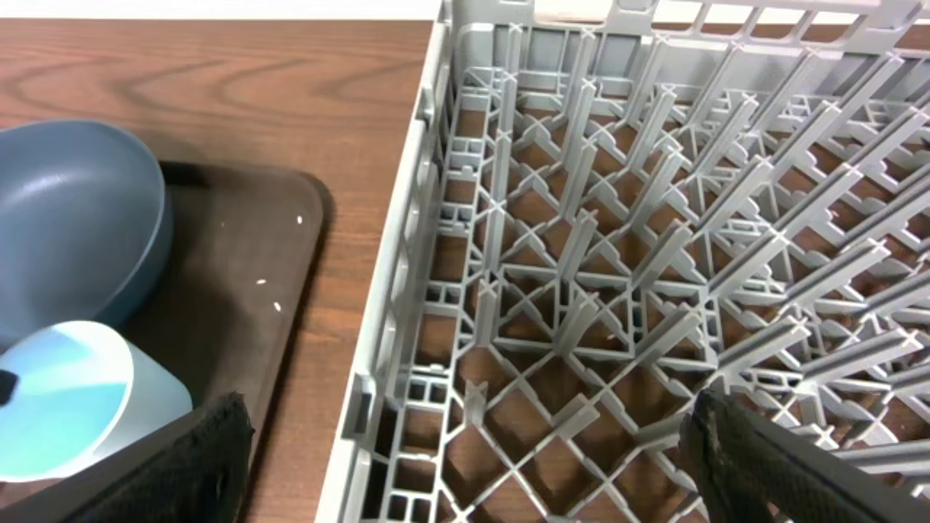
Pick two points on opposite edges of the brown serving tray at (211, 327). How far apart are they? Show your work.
Physical size ≈ 18.3 cm
Opposite edges: (191, 394), (249, 166)
Size in pixels = √((249 − 191)² + (394 − 166)²) = 235 px
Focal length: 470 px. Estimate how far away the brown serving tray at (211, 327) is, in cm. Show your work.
Depth = focal length × physical size / size in pixels = 470 × 18.3 / 235 = 36.6 cm
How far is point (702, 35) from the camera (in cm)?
38.8
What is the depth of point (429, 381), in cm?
29.9
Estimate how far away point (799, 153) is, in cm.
34.0
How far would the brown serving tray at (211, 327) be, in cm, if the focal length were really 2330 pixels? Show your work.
Depth = focal length × physical size / size in pixels = 2330 × 18.3 / 235 = 181.4 cm
